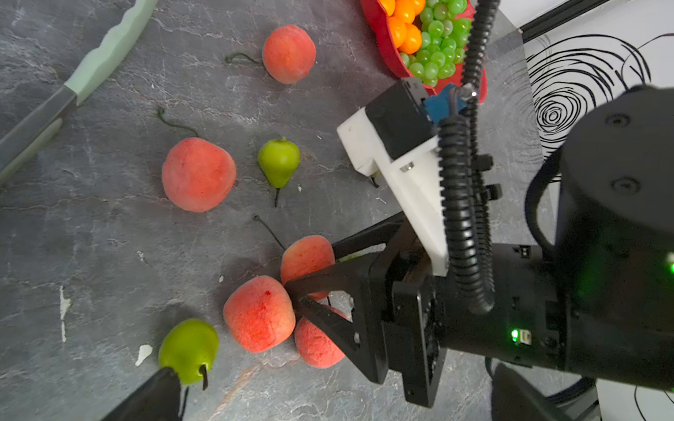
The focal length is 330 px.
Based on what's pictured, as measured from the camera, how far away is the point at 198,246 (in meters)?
0.220

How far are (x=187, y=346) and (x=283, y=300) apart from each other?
5.7cm

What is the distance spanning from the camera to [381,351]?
180 millimetres

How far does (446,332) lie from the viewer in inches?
7.10

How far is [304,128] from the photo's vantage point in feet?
0.965

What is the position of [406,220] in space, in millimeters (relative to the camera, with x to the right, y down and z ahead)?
(45, 6, 218)

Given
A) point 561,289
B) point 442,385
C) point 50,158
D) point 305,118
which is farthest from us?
point 442,385

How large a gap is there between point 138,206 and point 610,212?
22.3cm

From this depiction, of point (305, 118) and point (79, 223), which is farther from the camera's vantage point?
point (305, 118)

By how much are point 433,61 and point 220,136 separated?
27.8 centimetres

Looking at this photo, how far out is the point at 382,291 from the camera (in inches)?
6.59

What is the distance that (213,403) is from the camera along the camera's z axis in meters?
0.213

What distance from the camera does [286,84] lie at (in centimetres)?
28.9

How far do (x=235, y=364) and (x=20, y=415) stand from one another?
10.3 centimetres

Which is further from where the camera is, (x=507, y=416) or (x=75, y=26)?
(x=75, y=26)

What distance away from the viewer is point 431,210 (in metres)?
0.176

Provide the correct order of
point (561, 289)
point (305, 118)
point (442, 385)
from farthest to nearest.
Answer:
point (442, 385) → point (305, 118) → point (561, 289)

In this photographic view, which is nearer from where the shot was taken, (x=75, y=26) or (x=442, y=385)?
(x=75, y=26)

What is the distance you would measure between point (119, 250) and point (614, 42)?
93.5cm

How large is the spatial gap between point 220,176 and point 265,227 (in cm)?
6.8

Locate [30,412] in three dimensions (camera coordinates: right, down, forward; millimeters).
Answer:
(-141, 87, 160)

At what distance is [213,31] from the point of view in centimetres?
24.9

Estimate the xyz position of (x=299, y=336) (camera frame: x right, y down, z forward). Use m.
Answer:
(-0.026, 0.082, 0.240)
